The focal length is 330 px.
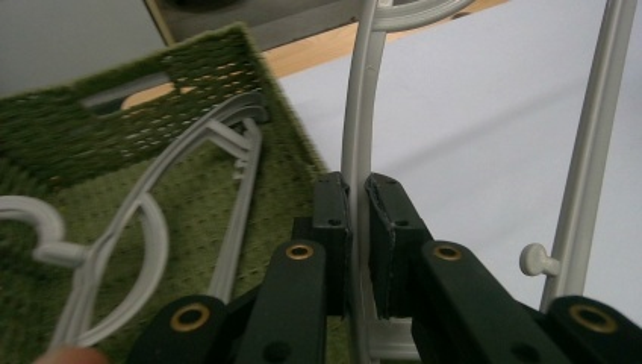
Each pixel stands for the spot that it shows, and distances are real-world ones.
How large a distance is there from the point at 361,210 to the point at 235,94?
0.307m

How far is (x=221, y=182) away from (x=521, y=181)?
313 millimetres

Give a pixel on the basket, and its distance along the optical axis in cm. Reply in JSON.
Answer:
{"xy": [91, 152], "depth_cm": 33.8}

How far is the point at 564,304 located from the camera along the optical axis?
59 millimetres

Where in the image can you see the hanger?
(358,114)

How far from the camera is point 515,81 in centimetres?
42.3

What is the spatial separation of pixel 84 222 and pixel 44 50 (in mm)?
1187

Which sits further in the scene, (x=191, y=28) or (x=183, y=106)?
(x=191, y=28)

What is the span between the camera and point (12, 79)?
1147mm

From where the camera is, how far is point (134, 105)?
32.7 centimetres

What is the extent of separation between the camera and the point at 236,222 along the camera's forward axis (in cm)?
31.2

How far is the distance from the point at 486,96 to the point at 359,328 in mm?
405

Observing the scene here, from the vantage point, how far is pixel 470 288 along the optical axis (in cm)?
6.0

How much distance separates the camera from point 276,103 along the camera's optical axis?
282mm

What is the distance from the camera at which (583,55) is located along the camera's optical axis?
444 millimetres

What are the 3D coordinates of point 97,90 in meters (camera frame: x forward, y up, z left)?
(0.299, 0.084, 0.205)

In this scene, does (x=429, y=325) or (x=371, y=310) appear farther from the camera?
(x=371, y=310)

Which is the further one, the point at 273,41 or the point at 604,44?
the point at 273,41

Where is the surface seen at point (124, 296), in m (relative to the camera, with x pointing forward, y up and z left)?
(0.286, -0.100, 0.172)
